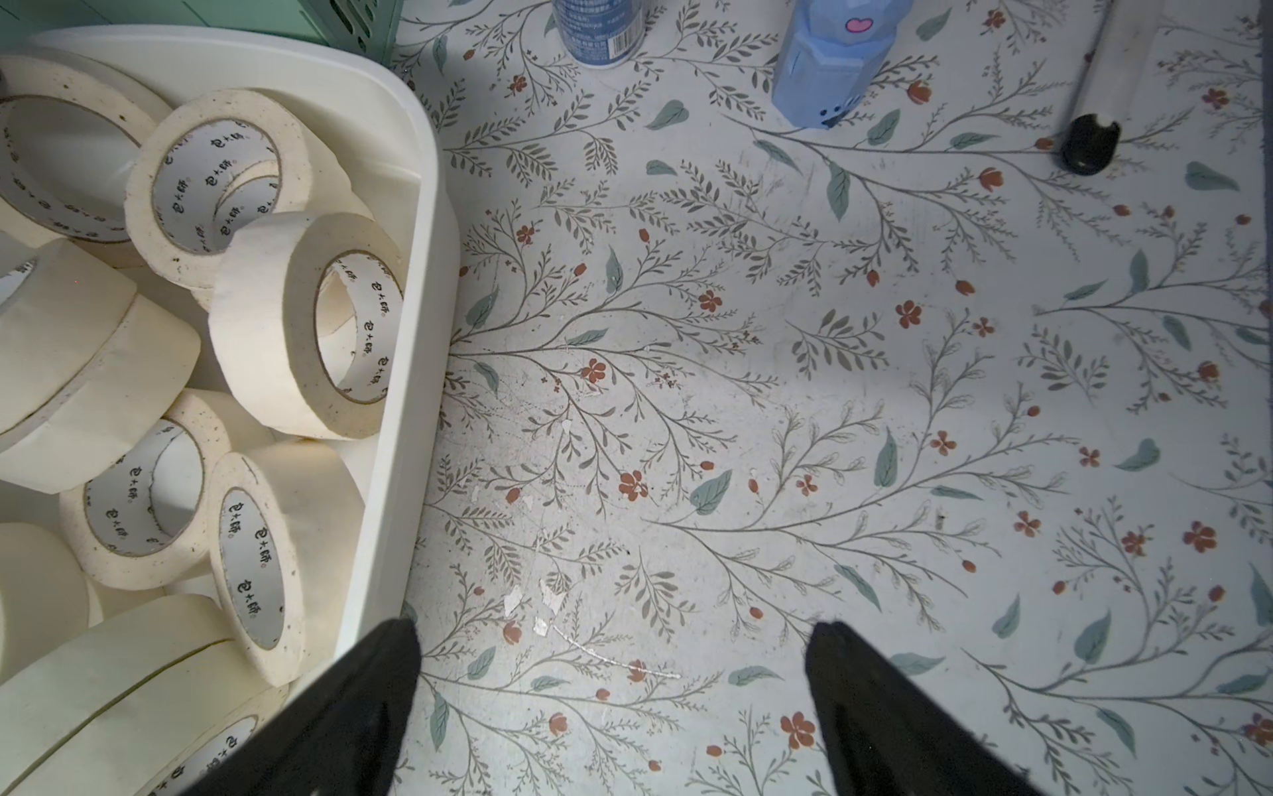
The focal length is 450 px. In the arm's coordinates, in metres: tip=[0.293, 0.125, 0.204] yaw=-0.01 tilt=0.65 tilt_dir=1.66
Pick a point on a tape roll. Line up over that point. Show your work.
Tape roll: at (285, 526)
Going straight down, the gripper lands at: (641, 534)
Offset right in the image ≈ -0.162 m
Offset up in the image ≈ 0.011 m
Image right, in the arm's axes = (cos(yaw), sin(yaw)) = (cos(-0.01), sin(-0.01)) = (1.000, -0.010)
Image up, in the arm's axes = (-sin(yaw), cos(yaw)) = (0.010, 1.000)
Move = offset right × image right + offset up × image up = -0.162 × (1.000, -0.010) + 0.011 × (0.010, 1.000) = (-0.162, 0.013) m
Target = tip + move = (0.293, 0.125) + (-0.162, 0.013) = (0.131, 0.138) m
Length of the move = √((-0.162)² + 0.013²) = 0.163 m
Lined up before the move (within 0.02 m)? 0.163 ≥ 0.02, so no
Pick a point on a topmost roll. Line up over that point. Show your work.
Topmost roll: at (192, 197)
Going straight down, the gripper lands at: (641, 534)
Offset right in the image ≈ -0.271 m
Offset up in the image ≈ 0.187 m
Image right, in the arm's axes = (cos(yaw), sin(yaw)) = (cos(-0.01), sin(-0.01)) = (1.000, -0.010)
Image up, in the arm's axes = (-sin(yaw), cos(yaw)) = (0.010, 1.000)
Move = offset right × image right + offset up × image up = -0.271 × (1.000, -0.010) + 0.187 × (0.010, 1.000) = (-0.269, 0.190) m
Target = tip + move = (0.293, 0.125) + (-0.269, 0.190) = (0.024, 0.315) m
Length of the move = √((-0.269)² + 0.190²) = 0.329 m
Lined up before the move (within 0.02 m)? 0.329 ≥ 0.02, so no
